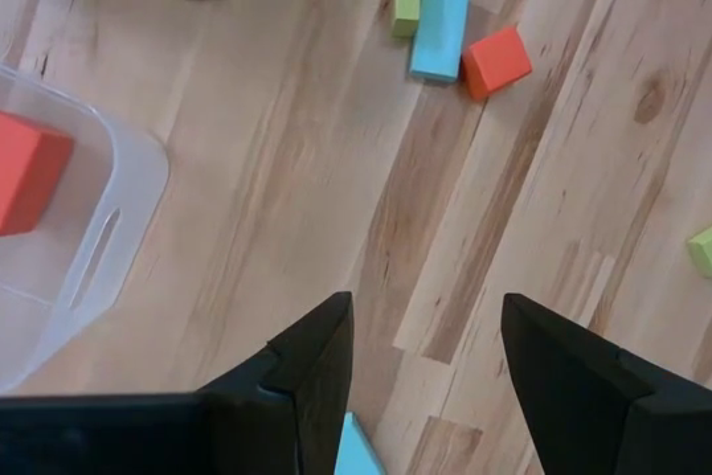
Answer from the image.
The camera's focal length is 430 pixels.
<question>Turning the picture a quarter turn clockwise, is the blue bar then above or below the red block at (16, 167)?</question>
<answer>Below.</answer>
<question>Turned a quarter turn counterclockwise, would the blue bar sit above the red block at (16, 167) in the picture?</question>
<answer>Yes.</answer>
<question>If the red cube at (495, 61) were pushed sideways toward the image's nearest edge, would it go left or right?</question>
<answer>Right.</answer>
